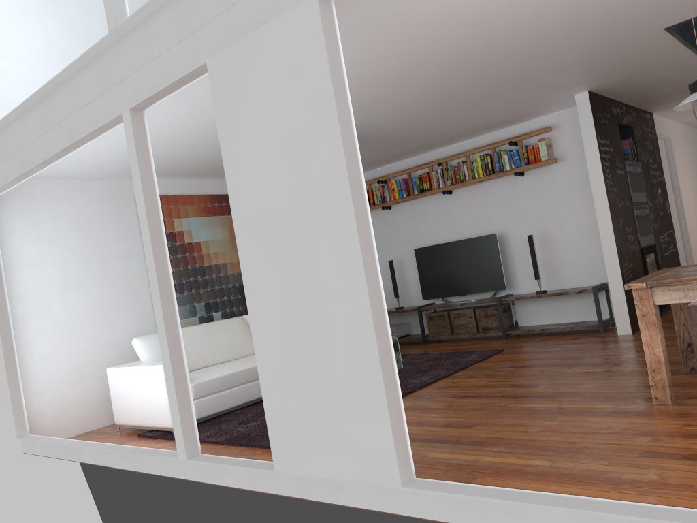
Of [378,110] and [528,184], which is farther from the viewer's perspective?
[528,184]

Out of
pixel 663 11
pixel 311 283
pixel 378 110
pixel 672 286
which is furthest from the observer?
pixel 378 110

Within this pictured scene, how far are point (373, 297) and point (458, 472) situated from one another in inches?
44.2

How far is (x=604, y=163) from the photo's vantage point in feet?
20.3

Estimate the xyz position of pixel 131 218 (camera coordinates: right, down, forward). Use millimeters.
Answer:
(-2345, -468, 6529)

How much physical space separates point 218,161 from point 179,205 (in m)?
0.87

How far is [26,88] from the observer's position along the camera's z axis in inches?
232

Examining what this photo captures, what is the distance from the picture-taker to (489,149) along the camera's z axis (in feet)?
24.5

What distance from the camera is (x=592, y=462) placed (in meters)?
2.86

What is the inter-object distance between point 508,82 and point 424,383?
2749 millimetres

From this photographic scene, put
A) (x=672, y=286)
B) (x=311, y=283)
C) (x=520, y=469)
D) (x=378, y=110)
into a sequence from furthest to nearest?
(x=378, y=110)
(x=672, y=286)
(x=520, y=469)
(x=311, y=283)

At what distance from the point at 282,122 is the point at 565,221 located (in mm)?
5058

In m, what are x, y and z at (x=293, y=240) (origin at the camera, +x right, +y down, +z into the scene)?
(-0.25, -0.10, 2.77)

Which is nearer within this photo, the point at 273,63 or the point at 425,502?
the point at 425,502

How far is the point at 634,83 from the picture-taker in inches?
243

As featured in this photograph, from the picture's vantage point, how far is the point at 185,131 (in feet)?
16.9

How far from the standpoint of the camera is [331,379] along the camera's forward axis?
106 inches

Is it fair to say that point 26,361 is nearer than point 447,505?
No

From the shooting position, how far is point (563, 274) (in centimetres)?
703

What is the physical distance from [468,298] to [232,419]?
12.5ft

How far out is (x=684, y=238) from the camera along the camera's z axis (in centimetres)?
860

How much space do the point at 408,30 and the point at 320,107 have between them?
1494mm

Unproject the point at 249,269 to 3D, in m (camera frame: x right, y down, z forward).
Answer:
(-0.49, 0.04, 2.99)
